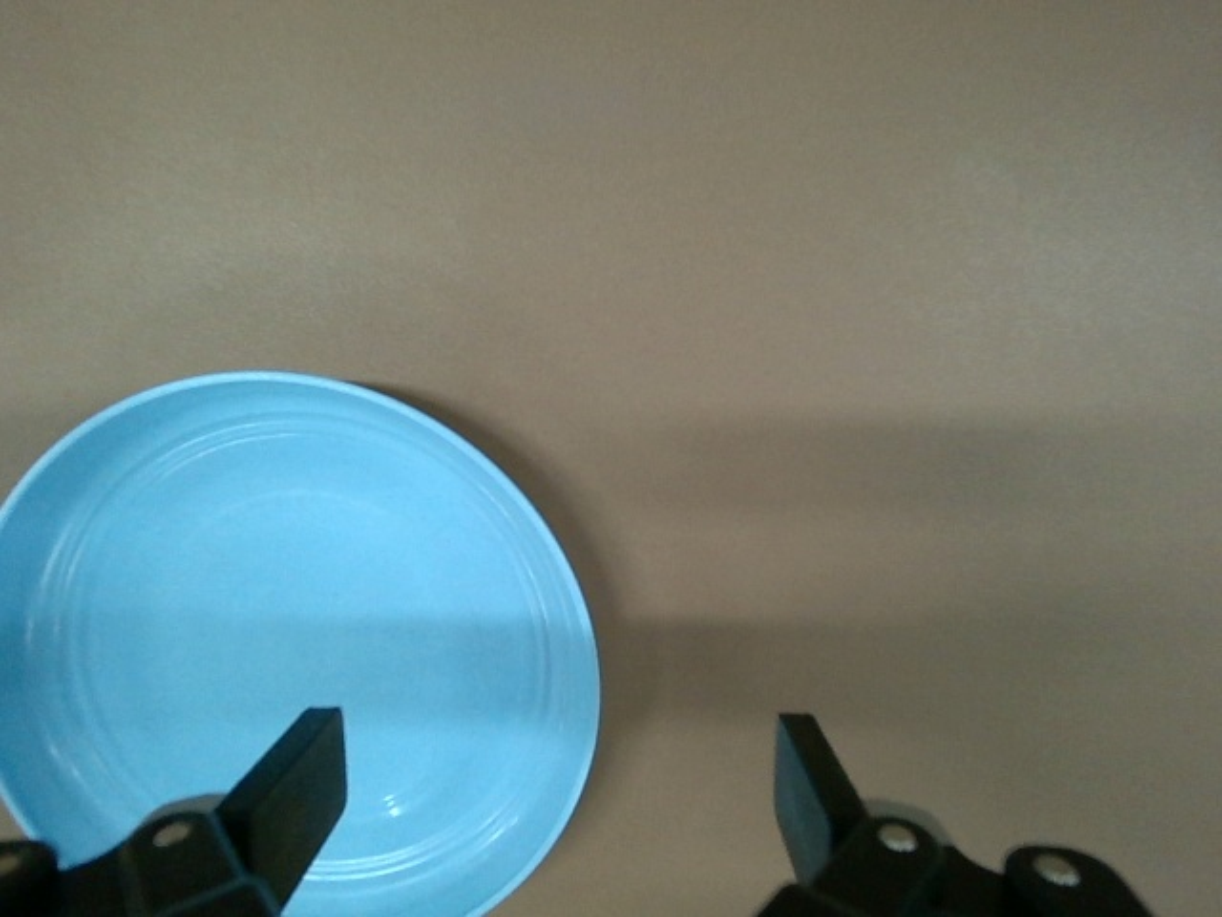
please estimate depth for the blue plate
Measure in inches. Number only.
9.6
